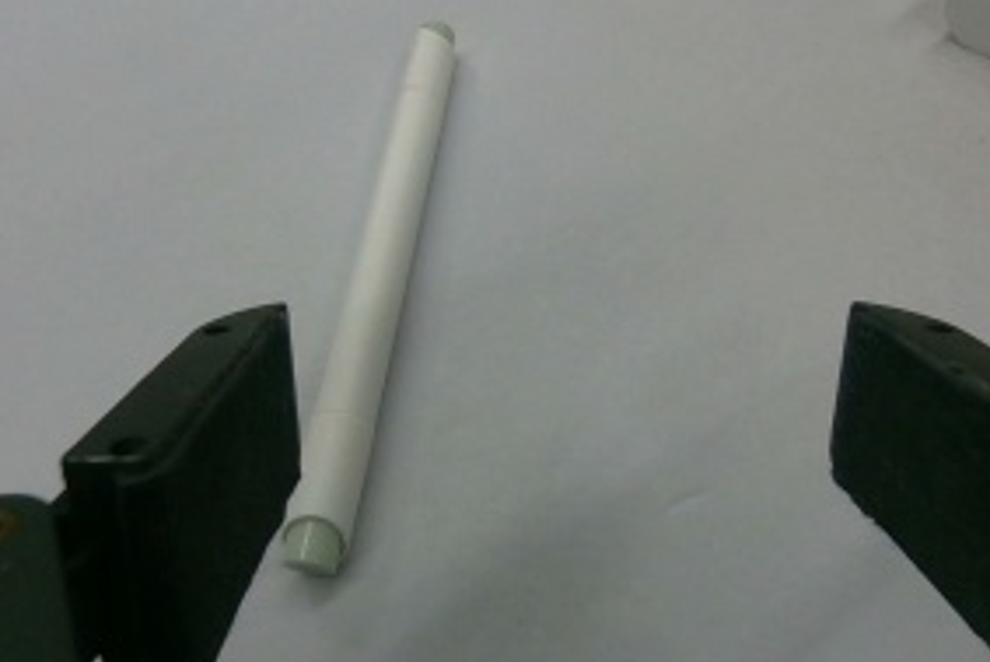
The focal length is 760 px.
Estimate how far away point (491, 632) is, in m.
0.135
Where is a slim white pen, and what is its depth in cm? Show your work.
Location: (372, 285)
Opposite edges: (347, 291), (405, 306)
Size in pixels = √((405 - 347)² + (306 - 291)²) = 60 px
True size ≈ 1.3 cm
Distance = focal length × true size / size in pixels = 760 × 1.3 / 60 = 16.5 cm
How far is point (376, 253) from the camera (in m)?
0.175
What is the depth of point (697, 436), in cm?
15.1
